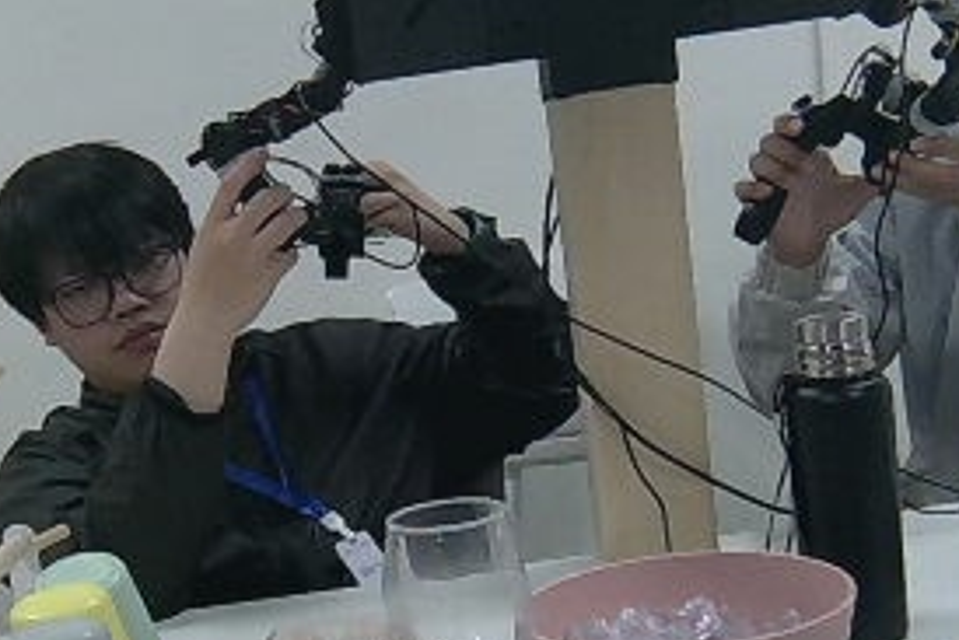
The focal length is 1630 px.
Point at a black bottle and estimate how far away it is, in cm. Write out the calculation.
Position in the image: (838, 417)
Opposite edges: (793, 481), (894, 474)
Apparent size = sqrt((894 - 793)^2 + (481 - 474)^2) = 101 px
Real size: about 6.6 cm
Depth = focal length * real size / apparent size = 1630 * 6.6 / 101 = 106.5 cm
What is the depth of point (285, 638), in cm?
111.1
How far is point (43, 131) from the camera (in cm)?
253.6
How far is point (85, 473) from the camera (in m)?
1.558
